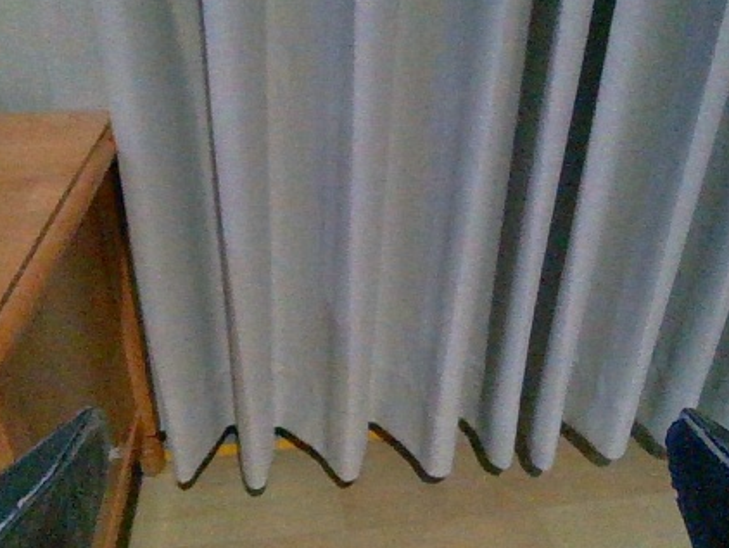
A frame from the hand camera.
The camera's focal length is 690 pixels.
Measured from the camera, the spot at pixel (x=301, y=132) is 723 millimetres away.
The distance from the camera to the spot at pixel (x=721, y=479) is 91 millimetres.
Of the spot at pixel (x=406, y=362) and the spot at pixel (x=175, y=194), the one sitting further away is the spot at pixel (x=406, y=362).
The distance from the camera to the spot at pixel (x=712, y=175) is 798 millimetres.
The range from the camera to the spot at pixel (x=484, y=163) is 713 millimetres.
